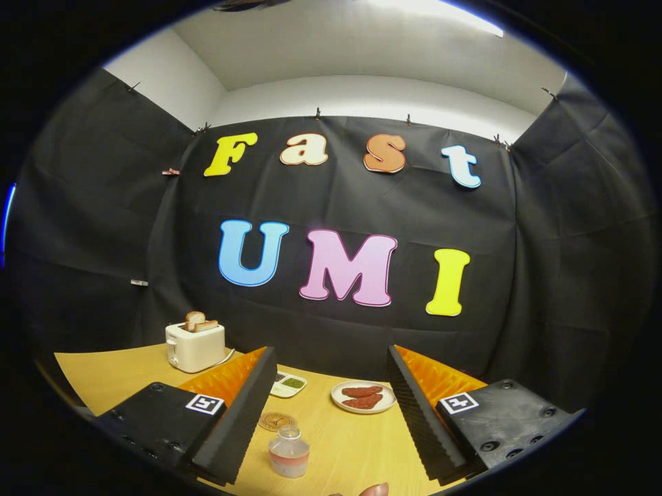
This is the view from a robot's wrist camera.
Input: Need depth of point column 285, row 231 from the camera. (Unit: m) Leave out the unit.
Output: 0.904
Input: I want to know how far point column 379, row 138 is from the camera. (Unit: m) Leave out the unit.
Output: 0.994
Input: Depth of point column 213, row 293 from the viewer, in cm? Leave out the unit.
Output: 88.7
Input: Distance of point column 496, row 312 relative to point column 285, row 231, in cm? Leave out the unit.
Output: 97.1
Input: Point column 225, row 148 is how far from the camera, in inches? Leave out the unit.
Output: 43.1
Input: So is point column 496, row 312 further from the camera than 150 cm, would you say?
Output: no
